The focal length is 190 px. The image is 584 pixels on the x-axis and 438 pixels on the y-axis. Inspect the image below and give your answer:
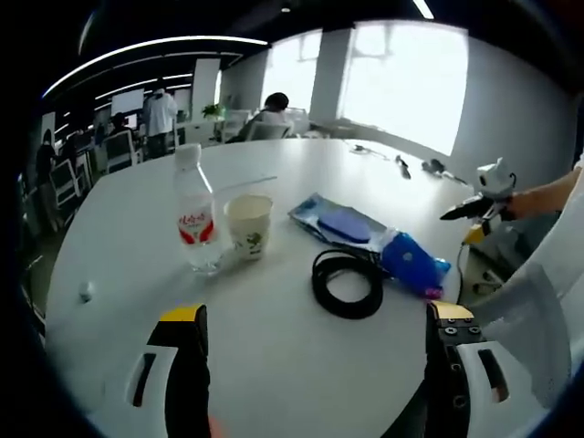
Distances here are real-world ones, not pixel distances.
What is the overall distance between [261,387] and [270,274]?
16.2 centimetres

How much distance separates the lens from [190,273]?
244 mm

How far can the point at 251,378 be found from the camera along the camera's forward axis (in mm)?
146

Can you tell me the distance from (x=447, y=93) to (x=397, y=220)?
7.464 feet

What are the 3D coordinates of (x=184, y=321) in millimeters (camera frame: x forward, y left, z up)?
(73, 64, -49)

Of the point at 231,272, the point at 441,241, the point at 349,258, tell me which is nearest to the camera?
the point at 231,272

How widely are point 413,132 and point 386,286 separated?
7.831ft

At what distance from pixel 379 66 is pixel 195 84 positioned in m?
4.704

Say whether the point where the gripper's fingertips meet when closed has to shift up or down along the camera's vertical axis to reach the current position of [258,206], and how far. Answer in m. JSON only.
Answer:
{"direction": "up", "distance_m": 0.079}

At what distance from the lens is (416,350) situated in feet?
0.599

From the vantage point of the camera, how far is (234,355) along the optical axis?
163 mm

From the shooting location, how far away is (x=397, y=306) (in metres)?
0.245

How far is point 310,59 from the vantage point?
8.349ft

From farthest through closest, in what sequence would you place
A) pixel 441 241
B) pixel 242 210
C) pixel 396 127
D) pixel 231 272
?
1. pixel 396 127
2. pixel 441 241
3. pixel 242 210
4. pixel 231 272

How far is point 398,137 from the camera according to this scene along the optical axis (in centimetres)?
207.0

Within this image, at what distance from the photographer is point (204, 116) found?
2.715 metres

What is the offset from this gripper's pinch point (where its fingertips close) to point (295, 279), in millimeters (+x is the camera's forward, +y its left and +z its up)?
(146, 20, -28)

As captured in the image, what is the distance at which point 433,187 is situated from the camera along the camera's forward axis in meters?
0.815

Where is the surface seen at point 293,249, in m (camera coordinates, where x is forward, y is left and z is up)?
(0.323, 0.029, -0.041)

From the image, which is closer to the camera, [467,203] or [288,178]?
[467,203]

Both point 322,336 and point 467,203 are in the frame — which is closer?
point 322,336

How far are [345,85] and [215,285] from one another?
10.004ft

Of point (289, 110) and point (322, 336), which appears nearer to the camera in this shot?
point (322, 336)

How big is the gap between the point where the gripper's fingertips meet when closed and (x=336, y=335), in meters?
0.118

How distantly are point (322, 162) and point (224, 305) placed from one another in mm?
711

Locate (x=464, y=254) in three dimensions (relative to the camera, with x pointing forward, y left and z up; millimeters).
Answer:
(372, -391, -74)

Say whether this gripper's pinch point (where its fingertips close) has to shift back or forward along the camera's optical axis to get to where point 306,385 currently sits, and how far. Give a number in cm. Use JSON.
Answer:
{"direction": "forward", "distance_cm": 2.3}
